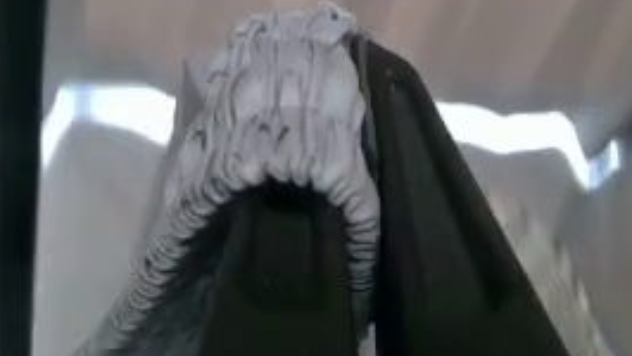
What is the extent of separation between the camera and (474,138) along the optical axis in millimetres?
1412

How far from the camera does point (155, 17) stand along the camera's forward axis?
1105 mm

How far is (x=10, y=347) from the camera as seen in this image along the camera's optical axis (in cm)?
47.6

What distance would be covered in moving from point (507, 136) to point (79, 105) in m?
0.77

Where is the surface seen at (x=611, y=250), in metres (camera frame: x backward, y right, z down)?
(-1.214, 0.450, 0.108)

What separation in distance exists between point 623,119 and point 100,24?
0.93 metres

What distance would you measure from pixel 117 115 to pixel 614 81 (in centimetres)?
87.7

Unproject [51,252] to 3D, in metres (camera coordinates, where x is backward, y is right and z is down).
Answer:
(-1.048, -0.363, 0.101)

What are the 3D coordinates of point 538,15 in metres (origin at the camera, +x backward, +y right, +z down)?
(-1.271, 0.366, -0.271)

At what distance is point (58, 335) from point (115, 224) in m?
0.19

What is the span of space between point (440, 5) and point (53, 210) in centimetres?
66.3

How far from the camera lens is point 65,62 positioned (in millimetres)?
1102

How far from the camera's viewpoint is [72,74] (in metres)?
1.13

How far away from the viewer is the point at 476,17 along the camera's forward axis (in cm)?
124.0

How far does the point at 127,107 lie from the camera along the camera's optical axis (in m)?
1.22

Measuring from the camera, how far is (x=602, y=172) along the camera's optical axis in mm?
1397

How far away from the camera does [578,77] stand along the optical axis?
55.39 inches
